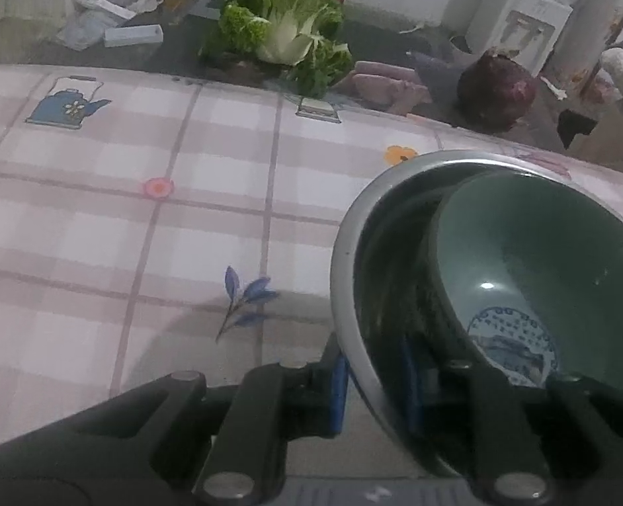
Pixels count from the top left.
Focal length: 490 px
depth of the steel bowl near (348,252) The steel bowl near (348,252) sits about 6.3 inches away.
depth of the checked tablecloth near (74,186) The checked tablecloth near (74,186) sits about 12.3 inches away.
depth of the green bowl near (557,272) The green bowl near (557,272) sits about 7.9 inches away.
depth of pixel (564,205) Pixel (564,205) sits about 7.8 inches away.
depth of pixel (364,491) Pixel (364,491) sits about 2.4 inches away.
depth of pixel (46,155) Pixel (46,155) sits about 12.8 inches away.
